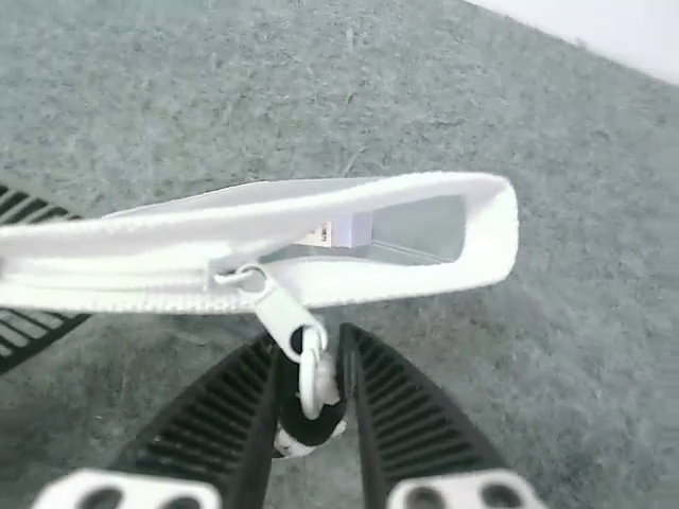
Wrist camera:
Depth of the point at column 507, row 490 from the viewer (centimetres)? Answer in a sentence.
Measured from the camera, the point at column 507, row 490 is 7.6 cm away.
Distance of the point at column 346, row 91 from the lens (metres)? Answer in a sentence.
The depth of the point at column 346, row 91 is 0.423 m.
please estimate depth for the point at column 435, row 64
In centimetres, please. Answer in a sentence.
In camera coordinates, the point at column 435, row 64 has a depth of 44.6 cm.
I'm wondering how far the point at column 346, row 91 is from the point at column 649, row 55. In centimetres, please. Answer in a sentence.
Measured in 3D, the distance from the point at column 649, row 55 to the point at column 346, row 91 is 27.0 cm.
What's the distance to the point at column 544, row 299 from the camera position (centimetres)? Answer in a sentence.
Seen from the camera, the point at column 544, row 299 lies at a depth of 29.8 cm.
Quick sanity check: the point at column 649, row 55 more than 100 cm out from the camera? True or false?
false
